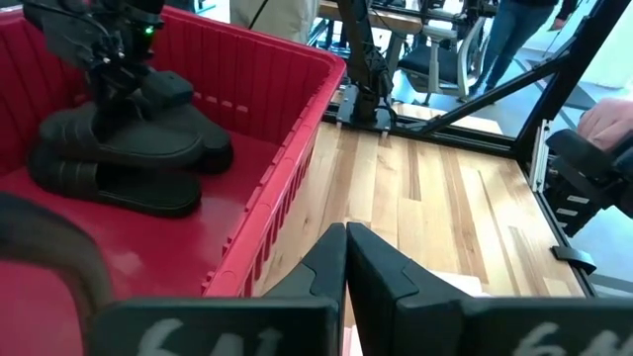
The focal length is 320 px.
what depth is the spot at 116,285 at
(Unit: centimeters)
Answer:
roughly 37.6 cm
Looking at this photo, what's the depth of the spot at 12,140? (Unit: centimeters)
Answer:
roughly 44.9 cm
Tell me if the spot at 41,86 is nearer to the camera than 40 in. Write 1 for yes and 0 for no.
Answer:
1
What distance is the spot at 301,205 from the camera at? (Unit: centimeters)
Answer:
roughly 54.3 cm
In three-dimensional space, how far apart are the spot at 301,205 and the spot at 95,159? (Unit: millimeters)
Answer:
roughly 303 mm
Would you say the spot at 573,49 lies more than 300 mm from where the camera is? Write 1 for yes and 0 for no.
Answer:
1
